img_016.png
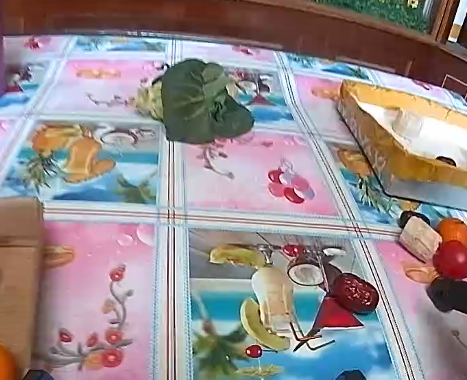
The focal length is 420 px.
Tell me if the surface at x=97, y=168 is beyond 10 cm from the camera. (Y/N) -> Y
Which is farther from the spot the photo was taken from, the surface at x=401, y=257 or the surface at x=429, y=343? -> the surface at x=401, y=257
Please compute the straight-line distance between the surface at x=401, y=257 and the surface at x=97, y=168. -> 25.0 cm
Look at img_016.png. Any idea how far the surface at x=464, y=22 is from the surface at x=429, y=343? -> 163.6 cm
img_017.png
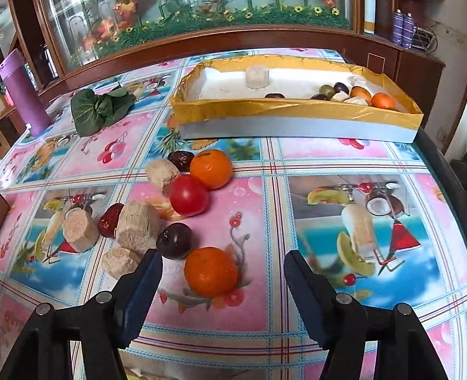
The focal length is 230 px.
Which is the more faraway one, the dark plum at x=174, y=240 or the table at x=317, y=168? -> the table
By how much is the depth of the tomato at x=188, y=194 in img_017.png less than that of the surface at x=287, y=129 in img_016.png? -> 27.7 cm
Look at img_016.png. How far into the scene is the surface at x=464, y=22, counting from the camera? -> 142.6 cm
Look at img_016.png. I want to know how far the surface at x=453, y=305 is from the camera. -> 23.0 cm
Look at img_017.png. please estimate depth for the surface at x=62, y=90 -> 102.9 cm
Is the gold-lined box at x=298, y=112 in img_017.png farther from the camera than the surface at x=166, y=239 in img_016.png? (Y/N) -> N
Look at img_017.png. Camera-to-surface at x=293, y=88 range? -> 31.1 cm
